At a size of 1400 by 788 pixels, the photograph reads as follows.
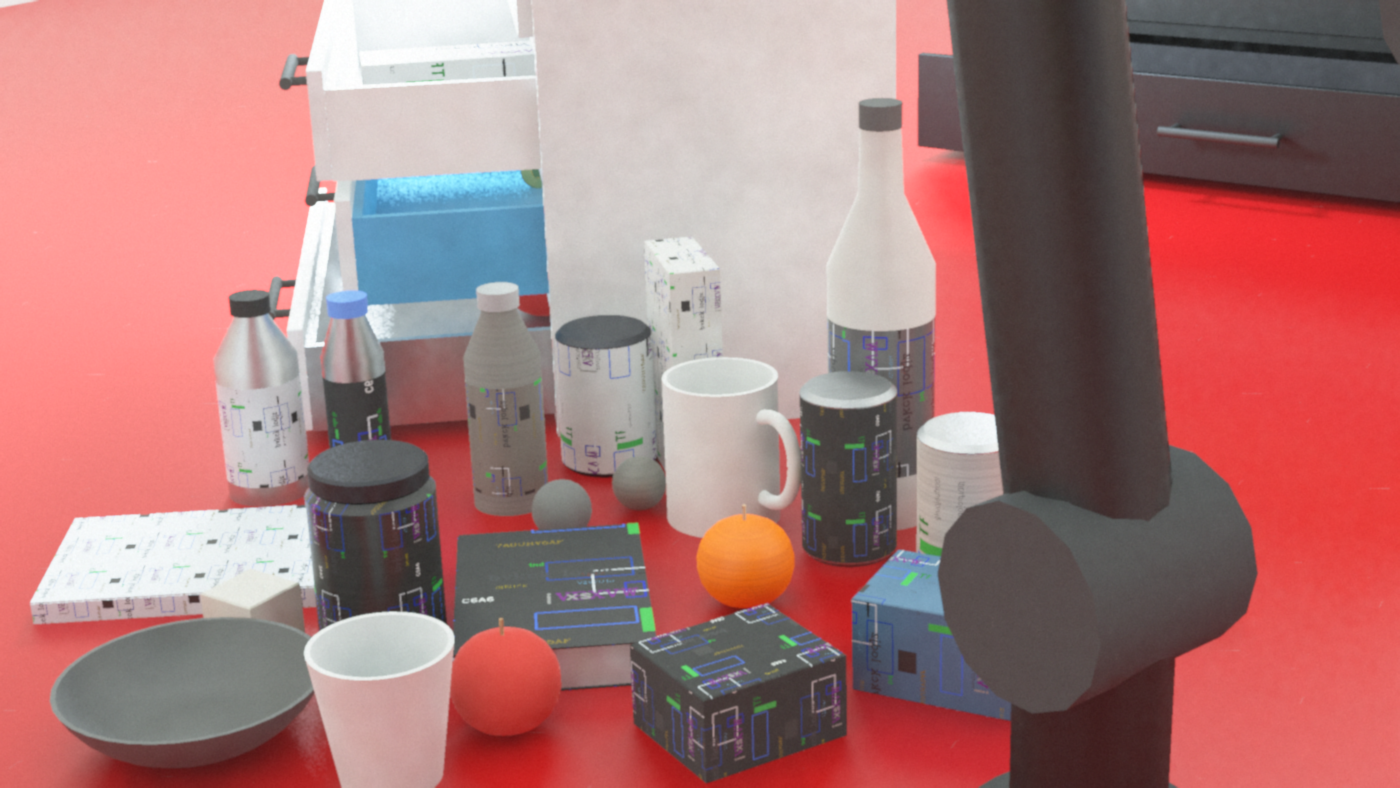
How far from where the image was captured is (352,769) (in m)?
1.130

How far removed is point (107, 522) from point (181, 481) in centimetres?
11.7

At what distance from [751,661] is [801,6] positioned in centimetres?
60.4

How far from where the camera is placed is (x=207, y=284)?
210.2 centimetres

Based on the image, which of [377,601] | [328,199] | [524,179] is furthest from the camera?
[524,179]

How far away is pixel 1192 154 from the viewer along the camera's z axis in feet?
7.549

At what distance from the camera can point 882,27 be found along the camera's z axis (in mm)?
1583

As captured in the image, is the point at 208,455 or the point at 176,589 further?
the point at 208,455

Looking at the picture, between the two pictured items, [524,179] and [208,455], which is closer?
[208,455]

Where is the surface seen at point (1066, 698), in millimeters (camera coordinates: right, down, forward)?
(167, 139, 936)

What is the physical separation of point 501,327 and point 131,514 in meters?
0.321

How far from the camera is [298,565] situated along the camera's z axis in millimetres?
1402

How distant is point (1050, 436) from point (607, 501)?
643mm

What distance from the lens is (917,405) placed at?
143.9 centimetres

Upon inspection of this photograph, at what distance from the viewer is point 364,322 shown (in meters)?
1.534

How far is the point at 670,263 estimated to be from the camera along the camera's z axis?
1506 mm

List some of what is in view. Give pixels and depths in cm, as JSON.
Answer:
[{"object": "cup", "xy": [384, 710], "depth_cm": 110.7}]

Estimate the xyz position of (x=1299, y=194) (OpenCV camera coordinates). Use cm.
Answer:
(67.0, -22.3, 229.7)
